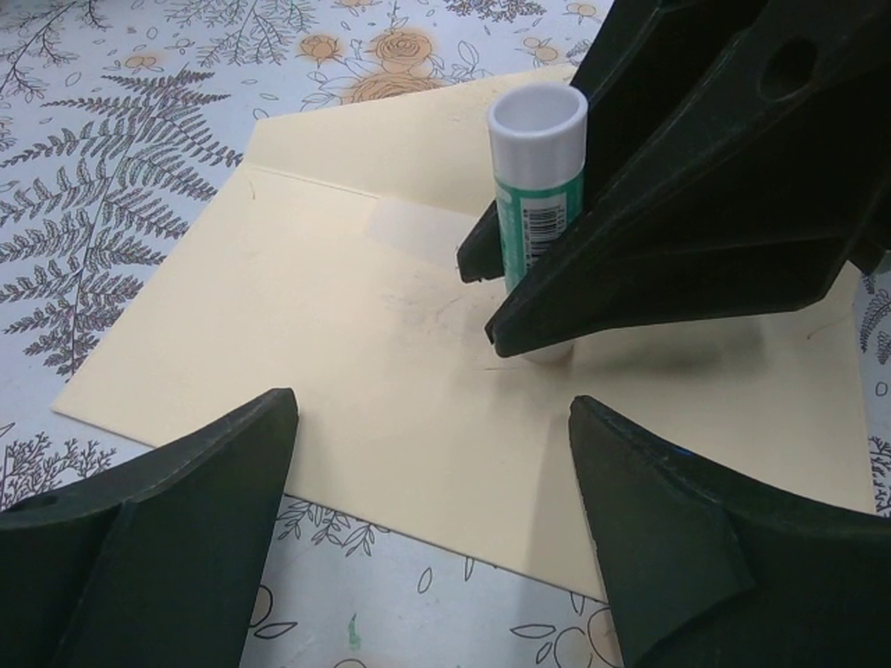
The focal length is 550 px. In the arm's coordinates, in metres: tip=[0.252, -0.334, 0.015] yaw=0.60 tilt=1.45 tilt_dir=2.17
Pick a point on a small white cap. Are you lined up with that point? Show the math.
Small white cap: at (539, 118)
Spot straight below the gripper: (429, 413)
Offset right in the picture ≈ 0.021 m
Offset up in the picture ≈ 0.033 m
Picture right, in the arm's axes = (cos(yaw), sin(yaw)) = (cos(0.60), sin(0.60)) = (0.825, 0.565)
Picture up, in the arm's axes = (-sin(yaw), cos(yaw)) = (-0.565, 0.825)
Move = offset right · picture right + offset up · picture up = 0.021 · (0.825, 0.565) + 0.033 · (-0.565, 0.825) = (-0.001, 0.039) m
New position = tip + move = (0.252, -0.334) + (-0.001, 0.039) = (0.251, -0.295) m
Length of the move = √((-0.001)² + 0.039²) = 0.039 m
Lined up (within 0.02 m)? 0.039 ≥ 0.02, so no
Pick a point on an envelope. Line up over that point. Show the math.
Envelope: at (313, 284)
Spot straight below the gripper: (429, 413)
Offset right in the picture ≈ -0.038 m
Offset up in the picture ≈ 0.045 m
Picture right, in the arm's axes = (cos(yaw), sin(yaw)) = (cos(0.60), sin(0.60)) = (0.825, 0.565)
Picture up, in the arm's axes = (-sin(yaw), cos(yaw)) = (-0.565, 0.825)
Move = offset right · picture right + offset up · picture up = -0.038 · (0.825, 0.565) + 0.045 · (-0.565, 0.825) = (-0.057, 0.016) m
New position = tip + move = (0.252, -0.334) + (-0.057, 0.016) = (0.195, -0.318) m
Length of the move = √((-0.057)² + 0.016²) = 0.059 m
Lined up already (within 0.02 m)? 0.059 ≥ 0.02, so no
